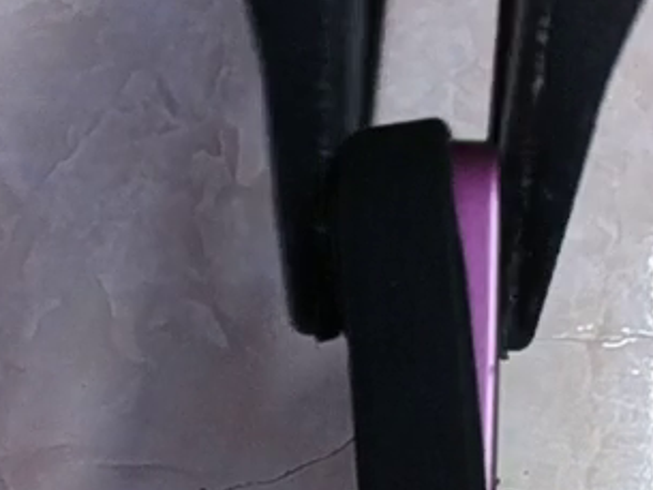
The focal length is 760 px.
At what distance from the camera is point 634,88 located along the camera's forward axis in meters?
0.26

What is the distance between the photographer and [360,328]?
7.0cm

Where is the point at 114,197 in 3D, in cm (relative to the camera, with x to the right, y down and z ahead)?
(-7.3, -1.5, 25.5)

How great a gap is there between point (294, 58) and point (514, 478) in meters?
0.16

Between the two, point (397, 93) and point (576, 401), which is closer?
point (576, 401)

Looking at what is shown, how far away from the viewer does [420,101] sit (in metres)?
0.26

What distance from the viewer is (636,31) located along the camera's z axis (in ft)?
0.87

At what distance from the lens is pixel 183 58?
277mm

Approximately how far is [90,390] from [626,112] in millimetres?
205

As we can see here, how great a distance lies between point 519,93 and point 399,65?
19.4 cm

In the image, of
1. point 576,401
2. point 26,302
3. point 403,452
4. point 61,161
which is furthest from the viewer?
point 61,161

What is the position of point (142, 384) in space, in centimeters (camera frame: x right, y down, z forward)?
(-5.7, 4.3, 22.8)

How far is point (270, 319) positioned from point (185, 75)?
0.10m

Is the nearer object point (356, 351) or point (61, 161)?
point (356, 351)

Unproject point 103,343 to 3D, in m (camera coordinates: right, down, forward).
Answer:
(-0.071, 0.032, 0.235)

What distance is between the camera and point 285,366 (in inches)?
8.94

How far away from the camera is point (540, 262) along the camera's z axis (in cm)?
9.3

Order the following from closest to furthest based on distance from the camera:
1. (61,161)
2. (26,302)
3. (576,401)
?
(576,401) → (26,302) → (61,161)

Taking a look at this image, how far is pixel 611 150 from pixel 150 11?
18.5cm

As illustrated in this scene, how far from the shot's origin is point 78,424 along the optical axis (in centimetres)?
22.4

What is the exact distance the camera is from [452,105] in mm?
259

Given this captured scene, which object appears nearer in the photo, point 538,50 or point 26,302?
point 538,50
